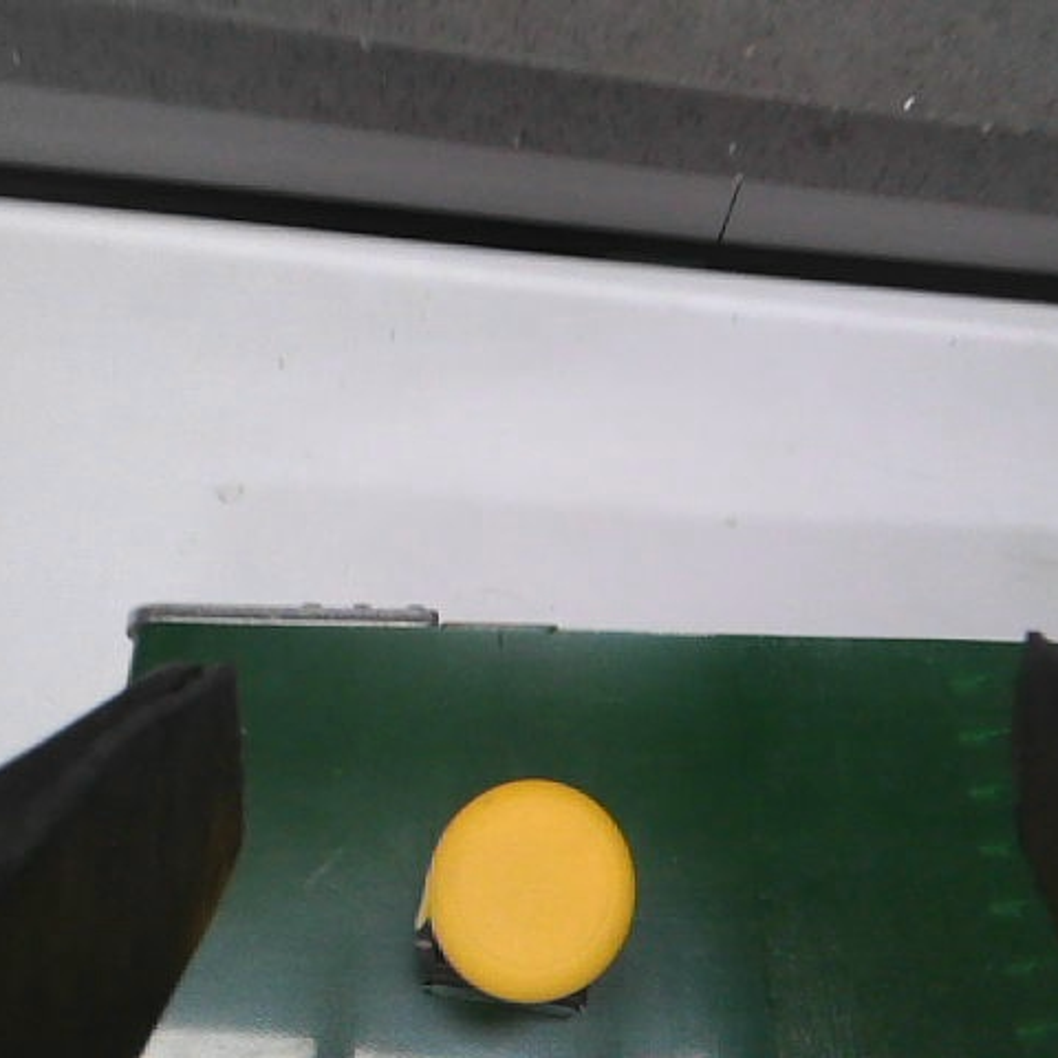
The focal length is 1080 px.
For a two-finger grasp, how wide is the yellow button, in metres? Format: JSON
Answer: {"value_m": 0.040}
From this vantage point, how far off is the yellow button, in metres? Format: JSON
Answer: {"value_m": 0.200}
